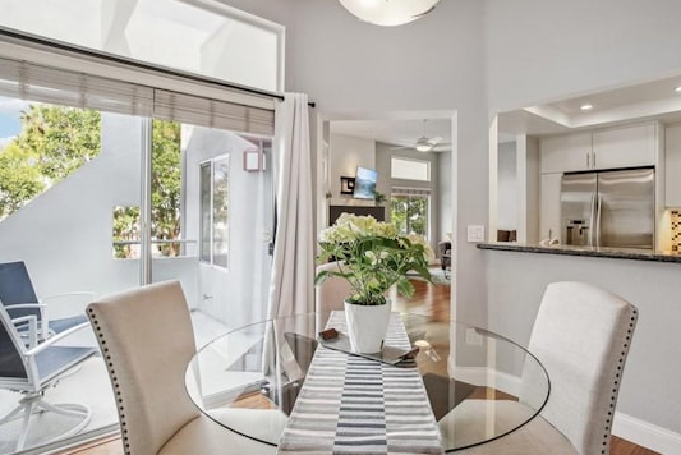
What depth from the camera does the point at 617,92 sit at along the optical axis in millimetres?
3883

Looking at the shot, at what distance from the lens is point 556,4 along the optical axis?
2484 millimetres

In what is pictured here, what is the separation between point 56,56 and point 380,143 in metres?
6.65

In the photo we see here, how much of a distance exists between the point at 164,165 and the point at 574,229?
5043 millimetres

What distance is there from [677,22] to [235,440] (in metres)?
2.82

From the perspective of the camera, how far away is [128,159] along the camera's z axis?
2.52m

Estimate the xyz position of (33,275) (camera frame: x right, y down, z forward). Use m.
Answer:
(-1.69, 0.26, 2.27)

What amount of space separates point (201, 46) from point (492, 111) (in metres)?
2.10

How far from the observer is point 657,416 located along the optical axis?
210 centimetres

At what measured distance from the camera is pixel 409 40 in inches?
117

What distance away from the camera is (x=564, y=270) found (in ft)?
8.25

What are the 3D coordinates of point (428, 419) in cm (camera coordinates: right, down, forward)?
(24, 51, 107)

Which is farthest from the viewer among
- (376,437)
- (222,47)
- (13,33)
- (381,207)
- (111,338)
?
(381,207)

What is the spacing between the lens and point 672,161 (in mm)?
4503

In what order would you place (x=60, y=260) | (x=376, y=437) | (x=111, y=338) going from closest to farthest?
1. (x=376, y=437)
2. (x=111, y=338)
3. (x=60, y=260)

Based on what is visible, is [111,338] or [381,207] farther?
[381,207]

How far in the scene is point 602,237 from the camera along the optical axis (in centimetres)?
497

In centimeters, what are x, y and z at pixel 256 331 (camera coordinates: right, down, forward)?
(-42, 52, 202)

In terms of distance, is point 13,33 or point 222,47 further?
point 222,47

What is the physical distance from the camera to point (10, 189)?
2.15 metres

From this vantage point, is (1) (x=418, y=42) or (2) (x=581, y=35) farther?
(1) (x=418, y=42)

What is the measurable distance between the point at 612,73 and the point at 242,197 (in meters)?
2.63

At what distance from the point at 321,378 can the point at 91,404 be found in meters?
2.05
